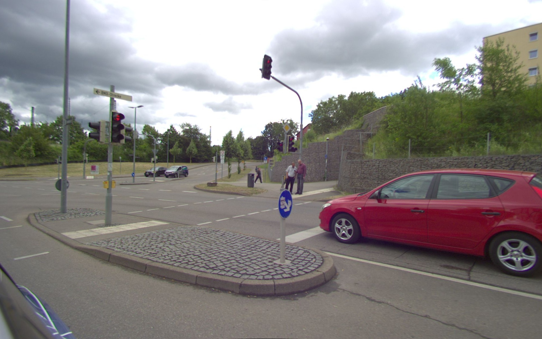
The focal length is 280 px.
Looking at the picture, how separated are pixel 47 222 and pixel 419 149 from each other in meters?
16.0

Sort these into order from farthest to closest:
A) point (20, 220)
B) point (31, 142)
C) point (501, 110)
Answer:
point (31, 142) > point (501, 110) > point (20, 220)

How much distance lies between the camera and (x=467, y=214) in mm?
4205

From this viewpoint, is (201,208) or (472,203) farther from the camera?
(201,208)

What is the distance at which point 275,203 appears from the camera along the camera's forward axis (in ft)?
38.0

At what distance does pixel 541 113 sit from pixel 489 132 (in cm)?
256

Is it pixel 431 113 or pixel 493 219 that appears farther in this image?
pixel 431 113

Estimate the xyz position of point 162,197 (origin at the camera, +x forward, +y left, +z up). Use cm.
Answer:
(1474, 545, -148)

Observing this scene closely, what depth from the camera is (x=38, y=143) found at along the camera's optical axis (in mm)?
56991

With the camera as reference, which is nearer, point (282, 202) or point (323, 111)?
point (282, 202)

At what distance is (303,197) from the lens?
1341cm

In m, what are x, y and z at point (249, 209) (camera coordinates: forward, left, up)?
(10.22, 0.63, -1.43)

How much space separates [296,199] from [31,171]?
53.6m

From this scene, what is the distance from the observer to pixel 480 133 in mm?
12800

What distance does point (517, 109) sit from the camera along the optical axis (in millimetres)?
13052

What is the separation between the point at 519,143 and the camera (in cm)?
1193

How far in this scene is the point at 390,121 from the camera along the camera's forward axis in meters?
18.0

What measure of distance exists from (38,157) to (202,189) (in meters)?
56.3

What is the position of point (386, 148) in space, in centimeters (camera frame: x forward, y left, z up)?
(1530, -652, 107)

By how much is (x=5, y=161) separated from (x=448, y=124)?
223ft

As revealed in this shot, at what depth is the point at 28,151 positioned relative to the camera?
49174mm

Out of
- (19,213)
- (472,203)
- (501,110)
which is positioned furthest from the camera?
(501,110)

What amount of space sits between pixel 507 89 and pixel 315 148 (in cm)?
1541
